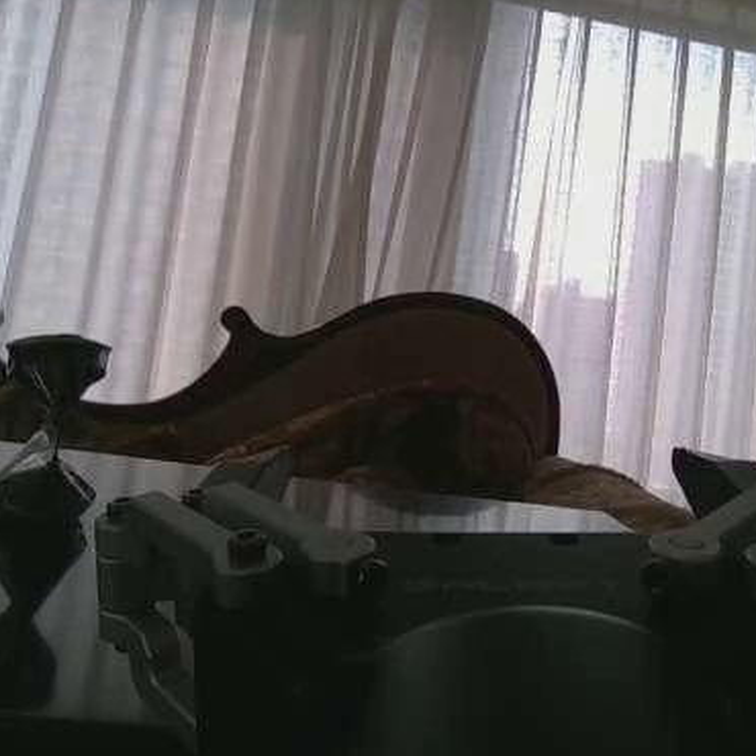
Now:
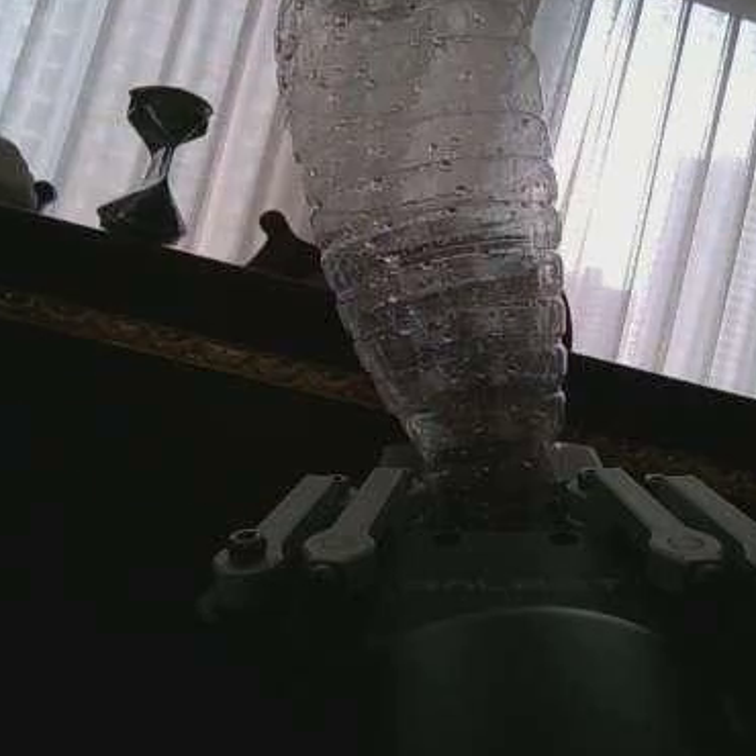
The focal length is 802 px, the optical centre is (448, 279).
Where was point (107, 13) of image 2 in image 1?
[42, 113]
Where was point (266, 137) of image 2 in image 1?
[222, 225]
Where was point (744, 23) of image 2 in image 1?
[692, 46]
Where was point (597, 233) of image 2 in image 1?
[572, 268]
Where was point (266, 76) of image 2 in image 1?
[216, 160]
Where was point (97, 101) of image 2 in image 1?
[39, 205]
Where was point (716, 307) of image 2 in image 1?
[701, 336]
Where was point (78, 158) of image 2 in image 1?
[28, 266]
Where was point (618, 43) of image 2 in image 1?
[569, 83]
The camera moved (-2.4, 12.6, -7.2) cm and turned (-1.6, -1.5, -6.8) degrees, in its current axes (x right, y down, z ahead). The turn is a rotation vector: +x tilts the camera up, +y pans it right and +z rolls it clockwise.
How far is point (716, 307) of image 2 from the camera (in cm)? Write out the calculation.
In image 1: (701, 336)
Lens distortion: small
Without the rotation = (701, 336) rotated by (1.6, 1.5, 6.8) degrees = (716, 345)
Shift in y = 345 - 307 = 38 px
Pixels from centre = 345 - 279 = 66 px
Depth = (focal length * move down - pixels from centre * move ahead) / shift = (802 * 12.6 - 66 * (-7.2)) / 38 = (10105.2 - (-475.2)) / 38 = 10580.4 / 38 = 278.4 cm
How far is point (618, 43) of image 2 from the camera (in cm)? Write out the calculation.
In image 1: (569, 83)
Lens distortion: small
Without the rotation = (569, 83) rotated by (1.6, 1.5, 6.8) degrees = (615, 75)
Shift in y = 75 - 43 = 32 px
Pixels from centre = 75 - 279 = -204 px
Depth = (focal length * move down - pixels from centre * move ahead) / shift = (802 * 12.6 - (-204) * (-7.2)) / 32 = (10105.2 - 1468.8) / 32 = 8636.4 / 32 = 269.9 cm
